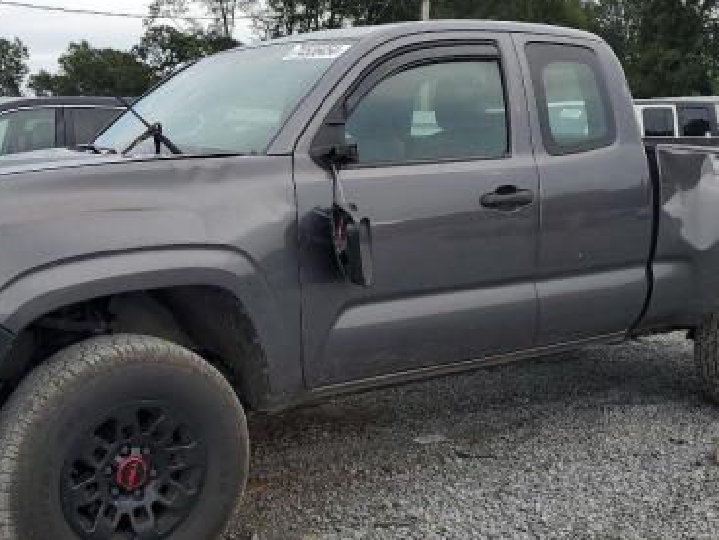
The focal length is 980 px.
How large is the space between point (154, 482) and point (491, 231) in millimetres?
1642

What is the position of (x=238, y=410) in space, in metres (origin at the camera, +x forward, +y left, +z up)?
(3.14, 0.39, -0.46)

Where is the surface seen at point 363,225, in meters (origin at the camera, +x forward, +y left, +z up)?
(3.28, -0.01, 0.15)

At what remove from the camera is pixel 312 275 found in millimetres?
3372

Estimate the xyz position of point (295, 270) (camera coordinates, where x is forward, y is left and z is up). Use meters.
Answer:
(3.32, 0.22, 0.00)

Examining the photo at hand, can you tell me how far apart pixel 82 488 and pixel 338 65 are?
1.77m

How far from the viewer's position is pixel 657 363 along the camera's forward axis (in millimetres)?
6071

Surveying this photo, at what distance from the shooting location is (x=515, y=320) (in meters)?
3.97

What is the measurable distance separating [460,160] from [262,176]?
0.91 metres

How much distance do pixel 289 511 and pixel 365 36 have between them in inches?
72.8

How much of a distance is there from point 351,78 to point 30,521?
75.0 inches

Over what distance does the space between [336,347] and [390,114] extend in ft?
3.04

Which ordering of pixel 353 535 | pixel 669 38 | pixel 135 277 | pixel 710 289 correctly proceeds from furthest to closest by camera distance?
1. pixel 669 38
2. pixel 710 289
3. pixel 353 535
4. pixel 135 277

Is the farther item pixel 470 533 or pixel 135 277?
pixel 470 533

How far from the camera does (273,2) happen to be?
6030 cm

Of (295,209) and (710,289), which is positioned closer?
(295,209)

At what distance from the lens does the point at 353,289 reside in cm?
347

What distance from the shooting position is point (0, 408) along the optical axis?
2.99 metres

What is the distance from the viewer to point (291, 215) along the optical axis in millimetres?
3326

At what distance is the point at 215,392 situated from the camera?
3.07 m

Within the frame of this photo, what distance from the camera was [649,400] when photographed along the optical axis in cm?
526

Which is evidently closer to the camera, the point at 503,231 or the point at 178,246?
the point at 178,246

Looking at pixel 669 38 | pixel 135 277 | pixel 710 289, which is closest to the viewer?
pixel 135 277
